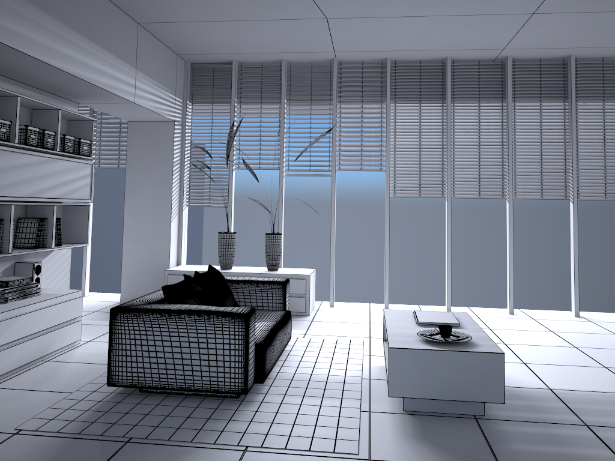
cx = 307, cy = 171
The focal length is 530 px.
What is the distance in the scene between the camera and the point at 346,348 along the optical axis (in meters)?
4.49

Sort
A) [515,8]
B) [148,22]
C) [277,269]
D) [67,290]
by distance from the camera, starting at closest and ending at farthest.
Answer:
[67,290]
[515,8]
[148,22]
[277,269]

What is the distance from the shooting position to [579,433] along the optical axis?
9.39ft

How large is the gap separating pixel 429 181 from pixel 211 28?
3.14m

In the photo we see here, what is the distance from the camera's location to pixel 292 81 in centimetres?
675

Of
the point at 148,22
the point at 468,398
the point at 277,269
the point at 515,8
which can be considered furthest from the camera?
the point at 277,269

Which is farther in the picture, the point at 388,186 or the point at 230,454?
the point at 388,186

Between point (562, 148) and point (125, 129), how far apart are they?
5.51 meters

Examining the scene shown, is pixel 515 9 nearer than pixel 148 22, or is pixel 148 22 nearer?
pixel 515 9

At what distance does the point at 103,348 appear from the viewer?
437 centimetres

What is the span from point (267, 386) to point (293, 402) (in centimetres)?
33

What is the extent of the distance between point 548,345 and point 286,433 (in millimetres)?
2995

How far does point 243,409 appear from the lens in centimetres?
309

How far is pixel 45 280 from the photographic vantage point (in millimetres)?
4931

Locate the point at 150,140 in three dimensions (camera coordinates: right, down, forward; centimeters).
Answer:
(-193, -38, 652)

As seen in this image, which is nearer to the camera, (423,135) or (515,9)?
(515,9)

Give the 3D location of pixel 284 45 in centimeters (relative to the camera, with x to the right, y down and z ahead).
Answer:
(-26, -146, 610)

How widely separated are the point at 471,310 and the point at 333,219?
197 centimetres

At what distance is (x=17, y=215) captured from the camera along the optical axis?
178 inches

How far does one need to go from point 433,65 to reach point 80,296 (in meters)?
4.70

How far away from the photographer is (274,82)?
6997 mm

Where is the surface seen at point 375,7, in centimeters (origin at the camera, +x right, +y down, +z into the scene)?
(63, -152, 491)

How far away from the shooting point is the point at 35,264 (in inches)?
177
